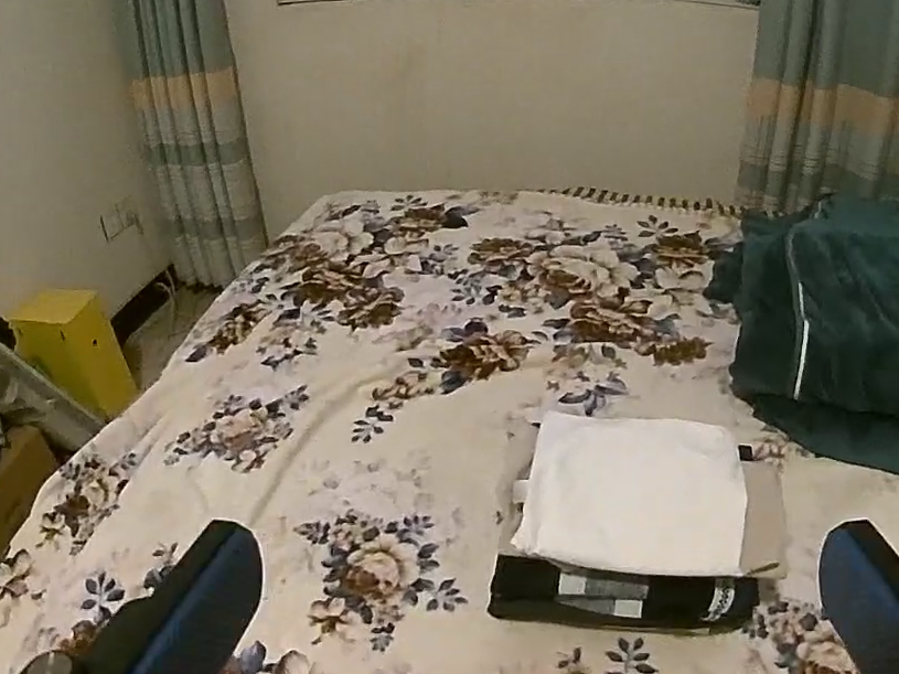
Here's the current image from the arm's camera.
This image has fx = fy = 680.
Prompt: will need to grip the small white cotton garment at 621,495, how wide is it
1) 0.48 m
2) 0.11 m
3) 0.23 m
Response: 3

Prompt: From where this photo was taken, how far away is the small white cotton garment at 621,495?
1) 0.46 m
2) 0.68 m
3) 0.31 m
4) 0.21 m
Response: 2

